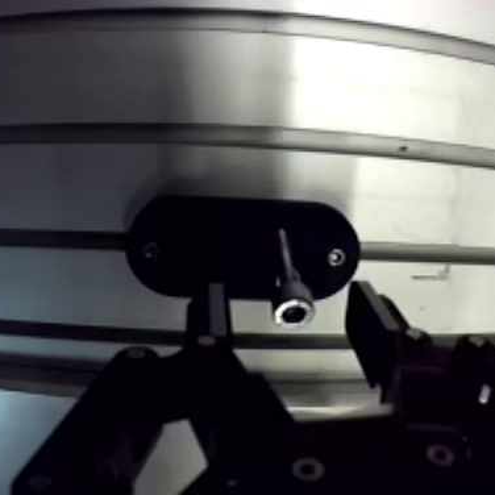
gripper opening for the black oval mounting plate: 44 millimeters
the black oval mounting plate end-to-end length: 103 millimeters
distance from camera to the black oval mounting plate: 218 millimeters
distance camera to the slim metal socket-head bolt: 197 millimeters
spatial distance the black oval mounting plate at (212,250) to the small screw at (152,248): 26 millimeters
